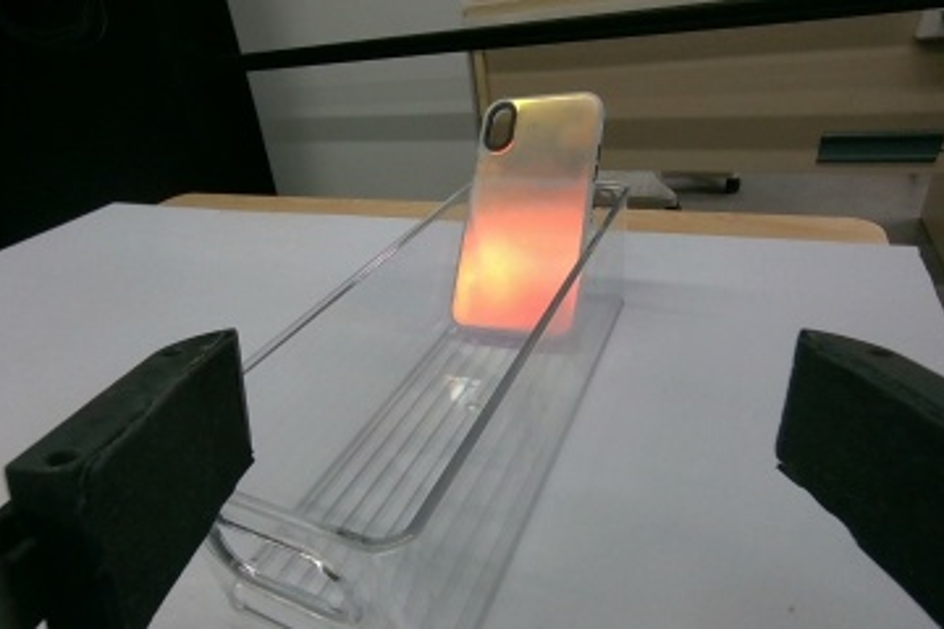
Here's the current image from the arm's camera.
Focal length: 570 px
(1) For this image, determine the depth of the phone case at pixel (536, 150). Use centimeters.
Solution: 33.1
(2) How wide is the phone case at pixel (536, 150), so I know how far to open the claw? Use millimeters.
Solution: 67
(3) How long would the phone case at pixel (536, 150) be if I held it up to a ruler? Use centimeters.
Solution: 13.9
